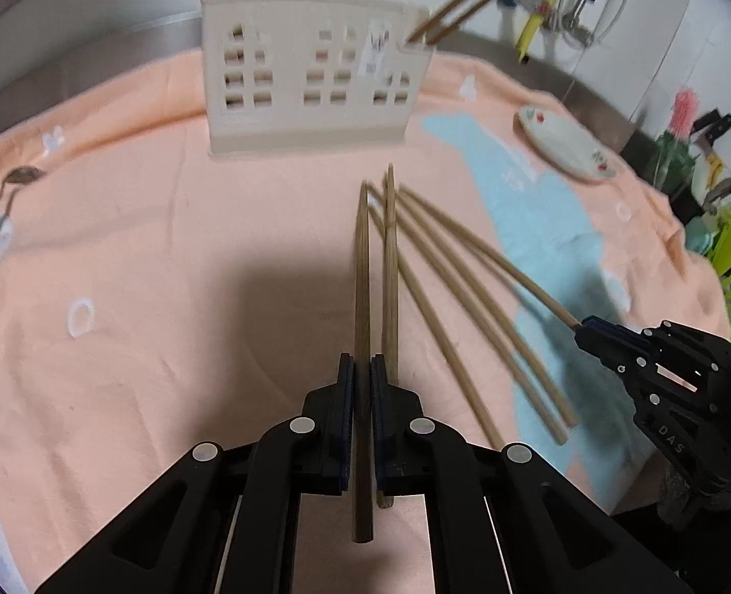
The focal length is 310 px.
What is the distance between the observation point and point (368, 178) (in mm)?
250

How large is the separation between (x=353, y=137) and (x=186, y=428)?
0.855ft

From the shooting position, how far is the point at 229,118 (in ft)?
0.663

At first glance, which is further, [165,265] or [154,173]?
[154,173]

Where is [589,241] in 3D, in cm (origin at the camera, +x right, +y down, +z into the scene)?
(24.8, -5.9, 27.8)

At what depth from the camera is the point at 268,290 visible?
177 mm

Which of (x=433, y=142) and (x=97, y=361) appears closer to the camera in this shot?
(x=97, y=361)

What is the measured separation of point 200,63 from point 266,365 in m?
0.294

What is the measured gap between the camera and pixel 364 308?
0.179 metres

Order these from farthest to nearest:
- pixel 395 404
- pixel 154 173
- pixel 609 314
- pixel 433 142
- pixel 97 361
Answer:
pixel 433 142 → pixel 609 314 → pixel 154 173 → pixel 97 361 → pixel 395 404

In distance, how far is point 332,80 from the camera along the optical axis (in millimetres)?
201

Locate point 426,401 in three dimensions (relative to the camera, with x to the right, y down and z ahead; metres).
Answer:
(0.033, 0.057, 0.162)

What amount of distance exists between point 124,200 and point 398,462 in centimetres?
25.5

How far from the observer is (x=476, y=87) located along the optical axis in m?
0.378

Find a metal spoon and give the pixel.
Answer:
(25, 175)

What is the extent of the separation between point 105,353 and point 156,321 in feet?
0.131

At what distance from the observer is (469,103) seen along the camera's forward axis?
1.282 feet

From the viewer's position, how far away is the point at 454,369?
0.174m
